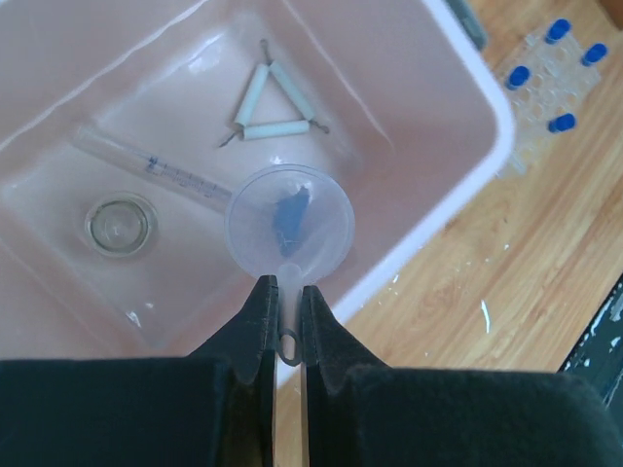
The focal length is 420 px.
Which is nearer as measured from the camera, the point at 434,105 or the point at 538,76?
the point at 434,105

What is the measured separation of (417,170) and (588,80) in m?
0.297

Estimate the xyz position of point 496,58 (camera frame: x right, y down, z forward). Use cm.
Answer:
(18.0, -17.0, 41.7)

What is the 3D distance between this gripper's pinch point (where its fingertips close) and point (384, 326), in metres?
0.253

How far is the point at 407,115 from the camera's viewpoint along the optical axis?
0.976 feet

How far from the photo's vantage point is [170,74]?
319mm

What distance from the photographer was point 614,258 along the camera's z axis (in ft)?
1.540

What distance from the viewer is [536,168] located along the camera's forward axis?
434mm

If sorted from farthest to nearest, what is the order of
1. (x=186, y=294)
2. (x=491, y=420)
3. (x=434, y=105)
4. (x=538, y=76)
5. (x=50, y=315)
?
1. (x=538, y=76)
2. (x=186, y=294)
3. (x=434, y=105)
4. (x=50, y=315)
5. (x=491, y=420)

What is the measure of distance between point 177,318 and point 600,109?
0.479 m

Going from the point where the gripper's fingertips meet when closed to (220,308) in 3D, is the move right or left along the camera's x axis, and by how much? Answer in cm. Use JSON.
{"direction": "left", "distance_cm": 6.6}

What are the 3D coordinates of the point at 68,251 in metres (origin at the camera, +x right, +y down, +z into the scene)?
(-0.178, 0.013, 0.297)

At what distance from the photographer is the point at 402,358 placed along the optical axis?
389mm

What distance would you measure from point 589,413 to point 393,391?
0.049 feet

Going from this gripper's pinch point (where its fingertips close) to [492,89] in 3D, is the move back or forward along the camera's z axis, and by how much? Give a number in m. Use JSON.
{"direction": "forward", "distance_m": 0.090}

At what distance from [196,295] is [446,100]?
0.746 ft

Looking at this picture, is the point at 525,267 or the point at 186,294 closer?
the point at 186,294

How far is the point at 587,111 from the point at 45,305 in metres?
0.528

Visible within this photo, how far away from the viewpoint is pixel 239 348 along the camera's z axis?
84 millimetres

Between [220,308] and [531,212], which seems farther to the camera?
[531,212]

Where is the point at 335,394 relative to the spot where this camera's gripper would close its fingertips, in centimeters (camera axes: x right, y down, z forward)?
(1.0, -0.4, -10.7)

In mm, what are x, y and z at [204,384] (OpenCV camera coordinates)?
(-9, 12, 34)

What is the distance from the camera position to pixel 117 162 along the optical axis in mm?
307

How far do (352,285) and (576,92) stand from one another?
15.05 inches

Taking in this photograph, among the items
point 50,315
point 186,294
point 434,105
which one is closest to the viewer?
point 50,315

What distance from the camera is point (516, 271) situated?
42.8cm

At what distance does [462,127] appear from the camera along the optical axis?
0.847ft
